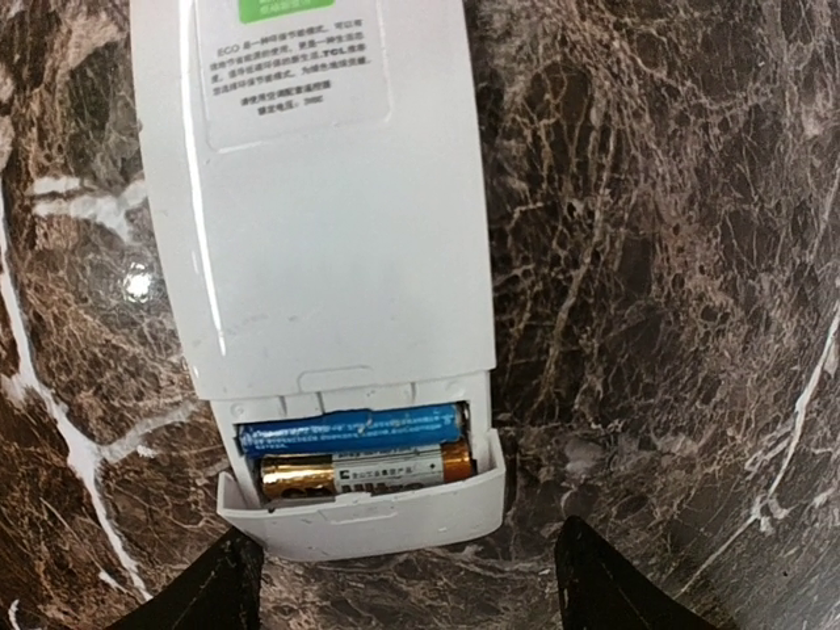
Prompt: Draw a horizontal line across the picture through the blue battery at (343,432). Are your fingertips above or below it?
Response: below

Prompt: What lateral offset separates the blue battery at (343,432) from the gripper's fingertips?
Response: left by 0.5 inches

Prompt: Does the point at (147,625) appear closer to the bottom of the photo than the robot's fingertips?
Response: yes

